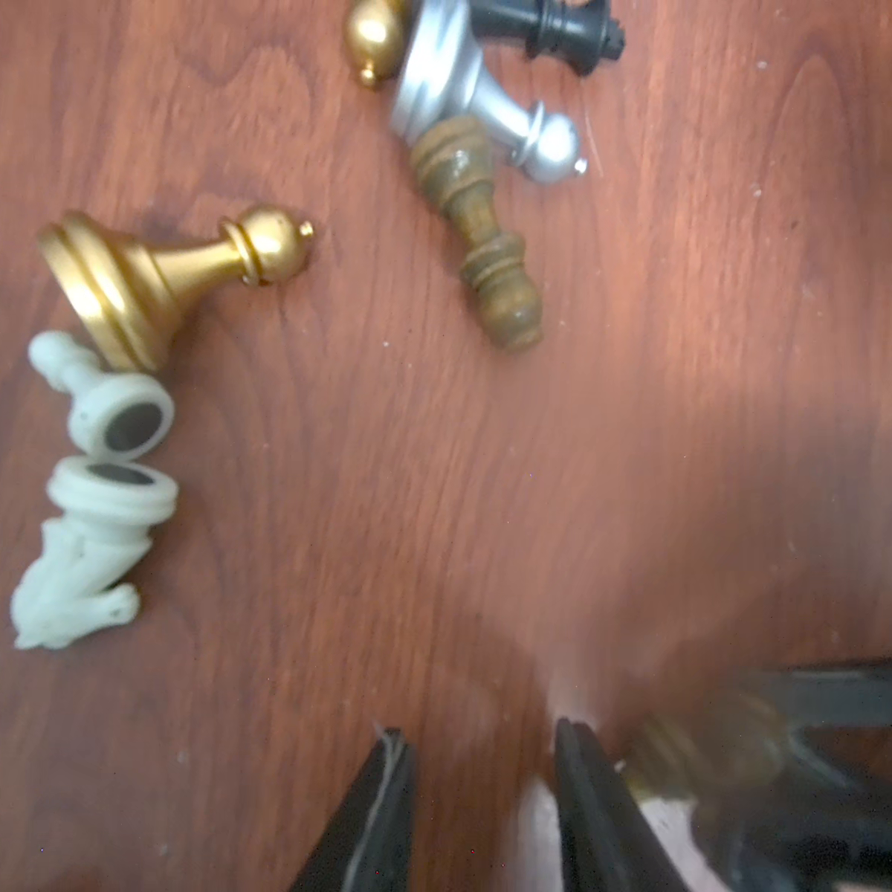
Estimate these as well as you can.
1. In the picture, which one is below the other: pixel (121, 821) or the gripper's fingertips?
Pixel (121, 821) appears below the gripper's fingertips in the picture.
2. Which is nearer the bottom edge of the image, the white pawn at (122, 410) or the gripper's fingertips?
The gripper's fingertips are closer to the bottom edge than the white pawn at (122, 410).
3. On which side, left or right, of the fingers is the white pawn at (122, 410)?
Easy: left.
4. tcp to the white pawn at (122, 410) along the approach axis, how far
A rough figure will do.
1 cm from the fingertips.
